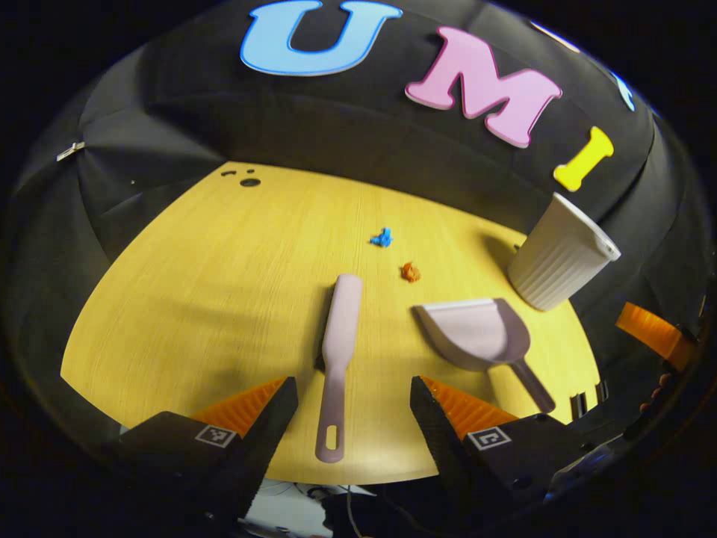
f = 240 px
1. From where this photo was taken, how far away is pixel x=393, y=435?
0.238m
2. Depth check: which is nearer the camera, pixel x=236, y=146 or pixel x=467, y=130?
Pixel x=467, y=130
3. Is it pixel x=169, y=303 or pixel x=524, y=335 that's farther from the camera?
Pixel x=524, y=335
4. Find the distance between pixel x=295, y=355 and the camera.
0.293m
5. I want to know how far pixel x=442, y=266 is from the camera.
0.517m
